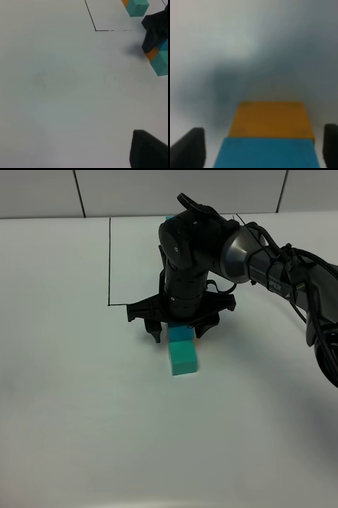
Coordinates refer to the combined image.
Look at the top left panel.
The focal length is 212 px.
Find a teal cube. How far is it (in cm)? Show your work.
Pixel: (137, 7)
Endpoints: (125, 8), (147, 8)
Apparent span = 147 − 125 = 22 px
Physical span ≈ 5.6 cm
Depth = focal length × physical span / apparent span = 212 × 5.6 / 22 = 54.0 cm
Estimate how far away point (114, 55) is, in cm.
48.6
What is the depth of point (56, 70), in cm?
44.3
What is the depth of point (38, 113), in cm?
38.4
